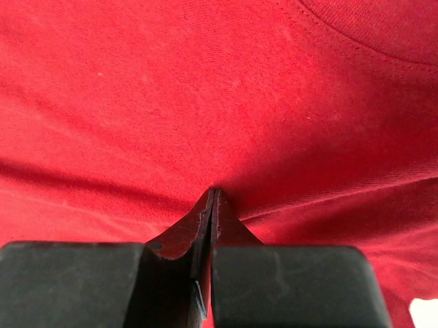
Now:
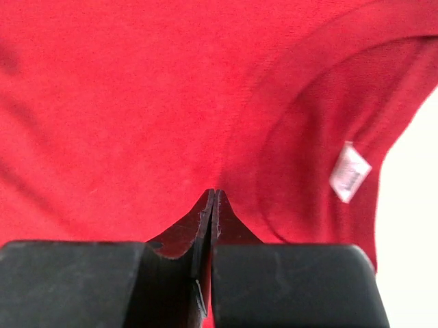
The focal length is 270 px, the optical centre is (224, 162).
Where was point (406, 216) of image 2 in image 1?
out of view
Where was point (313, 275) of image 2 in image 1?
on the gripper
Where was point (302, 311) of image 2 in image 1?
on the gripper
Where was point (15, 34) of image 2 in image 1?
out of view
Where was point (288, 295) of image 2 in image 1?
on the gripper
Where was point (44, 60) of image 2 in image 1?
out of view
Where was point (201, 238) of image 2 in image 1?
on the gripper
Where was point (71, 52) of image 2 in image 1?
out of view
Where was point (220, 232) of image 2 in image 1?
on the gripper
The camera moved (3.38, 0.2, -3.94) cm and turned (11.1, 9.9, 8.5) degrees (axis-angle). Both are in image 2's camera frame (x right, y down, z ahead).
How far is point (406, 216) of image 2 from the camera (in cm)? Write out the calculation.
Match in image 1: out of view, so can't triangulate
Estimated depth ≈ 17.8 cm
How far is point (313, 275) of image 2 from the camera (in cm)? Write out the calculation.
Match in image 1: it moves with the camera, so can't triangulate
Estimated depth ≈ 3.1 cm
